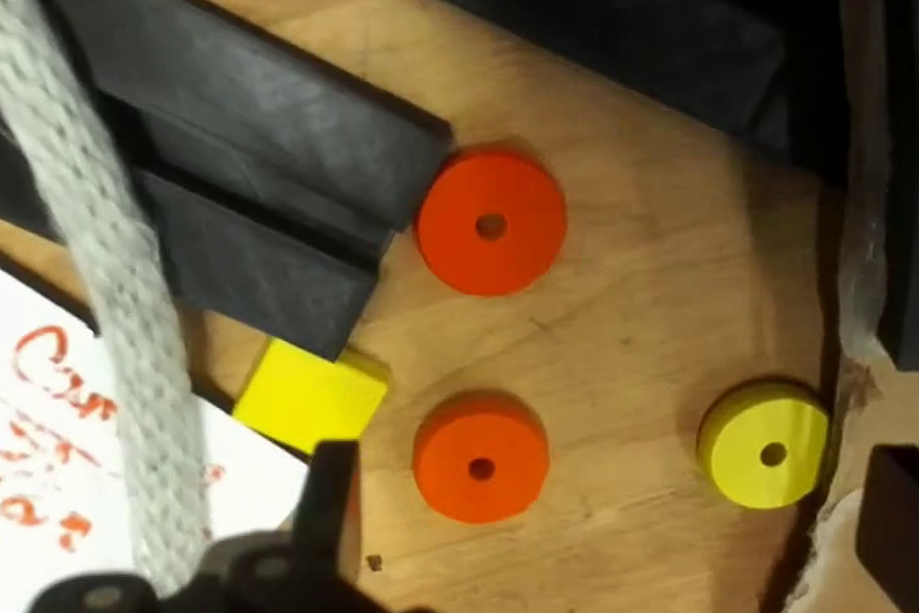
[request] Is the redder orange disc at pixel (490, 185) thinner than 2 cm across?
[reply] No.
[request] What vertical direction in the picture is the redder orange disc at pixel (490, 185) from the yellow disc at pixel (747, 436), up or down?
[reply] Up.
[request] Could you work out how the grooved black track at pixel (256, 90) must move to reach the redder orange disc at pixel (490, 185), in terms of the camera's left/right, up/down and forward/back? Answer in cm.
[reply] 5.2 cm right, 1.8 cm down, 1.5 cm forward.
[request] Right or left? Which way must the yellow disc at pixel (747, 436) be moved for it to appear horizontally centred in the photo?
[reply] Left.
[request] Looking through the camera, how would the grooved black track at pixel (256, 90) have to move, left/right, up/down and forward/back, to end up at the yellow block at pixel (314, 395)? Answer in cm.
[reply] 0.8 cm right, 6.8 cm down, 3.4 cm forward.
